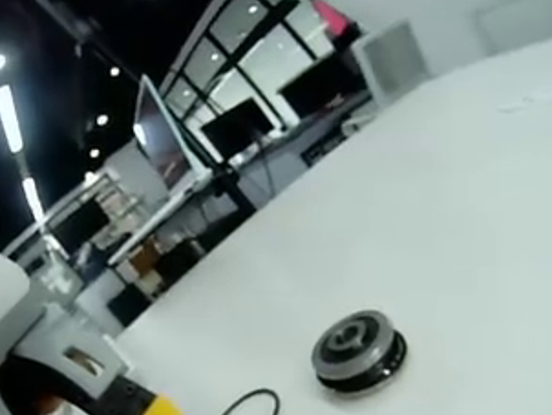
Which object lies further away from the lens, the point at (216,302) or the point at (514,300)? Use a full sentence.
Of the point at (216,302) and the point at (514,300), the one farther from the camera is the point at (216,302).
Can you tell how far the point at (375,395) is from the camera? Give it in cm. Use a full sentence.
The range from the camera to the point at (375,395) is 15.0 centimeters.
Could you work out the distance between the point at (282,331) and the point at (15,410)? Give it in cm. Use a full sentence.
The actual distance between the point at (282,331) and the point at (15,410) is close to 17.7 centimeters.
From where this photo was taken, how far away is the point at (72,397)? Give it in cm. Use a full sentence.
In this image, the depth of the point at (72,397) is roughly 14.0 centimeters.
What is the depth value of the point at (465,200)? Give it in cm. Use a full sentence.
The point at (465,200) has a depth from the camera of 27.4 centimeters.
In three-dimensional space, how far apart are the point at (514,300) and the point at (375,395)? Give it in cm. Use a full sentence.
A straight line from the point at (514,300) to the point at (375,395) would be 8.0 centimeters long.
